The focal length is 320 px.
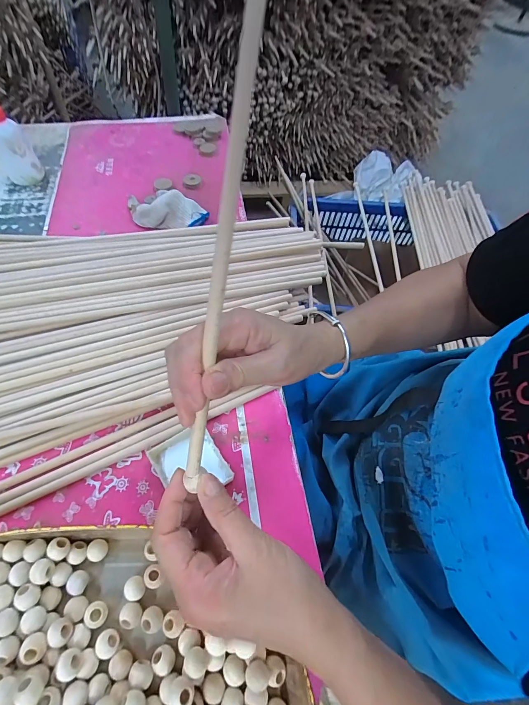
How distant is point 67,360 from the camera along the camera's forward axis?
1.260 feet

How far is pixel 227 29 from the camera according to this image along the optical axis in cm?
112.8

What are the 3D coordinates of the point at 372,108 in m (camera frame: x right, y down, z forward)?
(0.422, -0.972, 1.330)

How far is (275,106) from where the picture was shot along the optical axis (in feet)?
4.185

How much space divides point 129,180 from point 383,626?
79.4cm

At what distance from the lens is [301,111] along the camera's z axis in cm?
132.1

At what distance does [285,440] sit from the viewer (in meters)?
0.387

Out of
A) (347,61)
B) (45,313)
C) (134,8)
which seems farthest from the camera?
(347,61)

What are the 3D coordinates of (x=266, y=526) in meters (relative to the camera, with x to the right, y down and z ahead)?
(0.000, 0.181, 0.334)

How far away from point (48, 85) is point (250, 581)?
5.500 feet

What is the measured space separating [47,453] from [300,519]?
295mm

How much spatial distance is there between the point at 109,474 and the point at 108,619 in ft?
0.428

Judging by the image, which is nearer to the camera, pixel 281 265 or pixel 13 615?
pixel 13 615

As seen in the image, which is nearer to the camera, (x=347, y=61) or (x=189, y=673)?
(x=189, y=673)

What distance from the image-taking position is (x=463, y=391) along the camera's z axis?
23.9 cm

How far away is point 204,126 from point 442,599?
0.884 metres

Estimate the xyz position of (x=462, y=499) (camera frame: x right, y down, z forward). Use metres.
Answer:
(0.122, 0.092, 0.211)

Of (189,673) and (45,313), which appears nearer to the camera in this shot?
(189,673)

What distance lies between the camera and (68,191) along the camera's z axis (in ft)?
1.926

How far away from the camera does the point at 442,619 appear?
311 millimetres

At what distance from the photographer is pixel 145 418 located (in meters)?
0.381

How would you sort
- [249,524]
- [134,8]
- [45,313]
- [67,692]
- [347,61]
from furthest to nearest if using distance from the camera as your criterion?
[347,61]
[134,8]
[45,313]
[67,692]
[249,524]

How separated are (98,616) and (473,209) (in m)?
1.338
